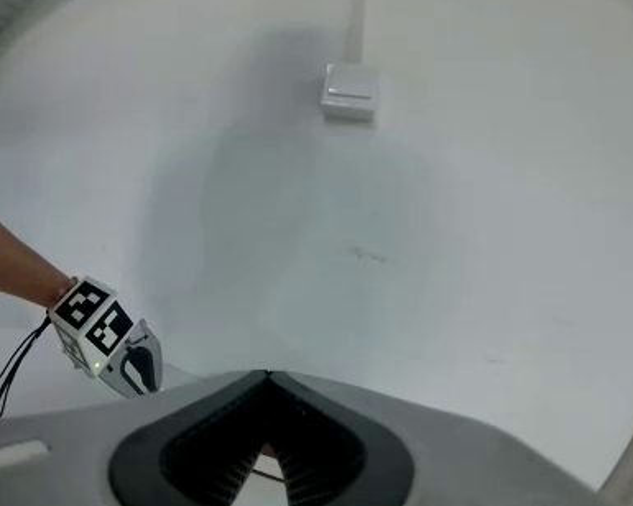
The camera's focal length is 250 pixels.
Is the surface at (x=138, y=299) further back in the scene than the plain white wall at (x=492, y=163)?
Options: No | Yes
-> Yes
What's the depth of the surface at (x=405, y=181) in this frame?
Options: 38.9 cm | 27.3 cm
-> 38.9 cm
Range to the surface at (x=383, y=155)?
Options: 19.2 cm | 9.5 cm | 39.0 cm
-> 39.0 cm
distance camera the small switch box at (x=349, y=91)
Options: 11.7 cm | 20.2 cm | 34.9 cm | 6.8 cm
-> 34.9 cm
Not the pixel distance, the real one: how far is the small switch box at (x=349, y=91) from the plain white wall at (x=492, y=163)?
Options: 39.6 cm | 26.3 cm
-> 26.3 cm
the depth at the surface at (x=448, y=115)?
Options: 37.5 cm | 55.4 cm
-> 37.5 cm
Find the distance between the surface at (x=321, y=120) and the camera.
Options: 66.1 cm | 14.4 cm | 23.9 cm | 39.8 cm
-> 39.8 cm
